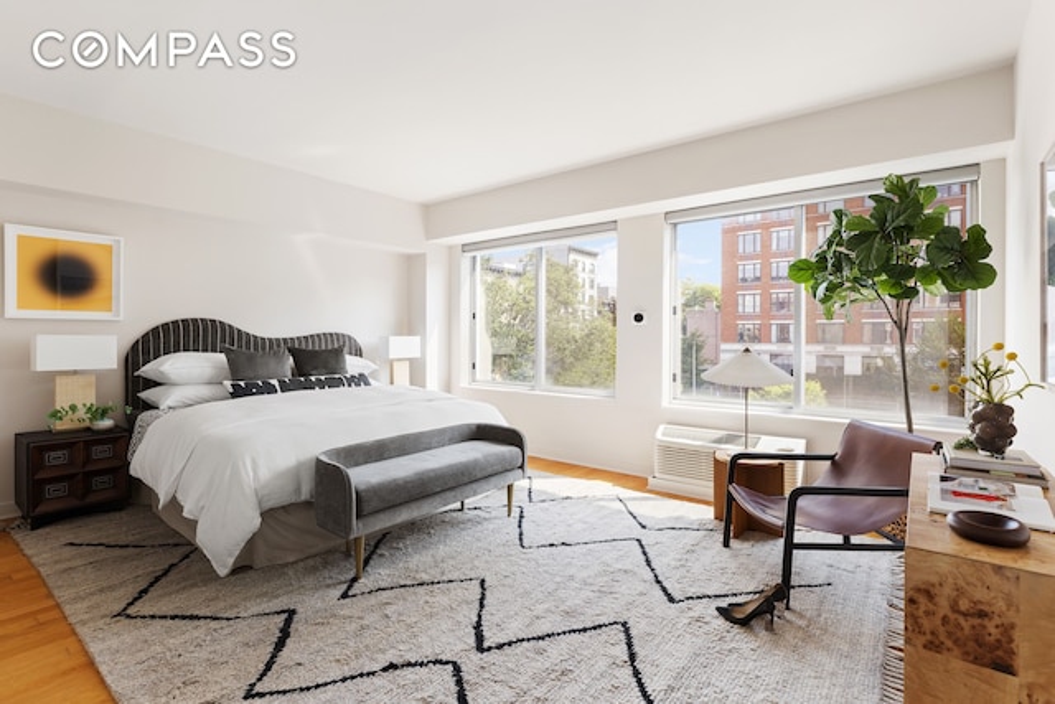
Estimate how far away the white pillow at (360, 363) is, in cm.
497.3
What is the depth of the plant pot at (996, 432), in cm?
188.6
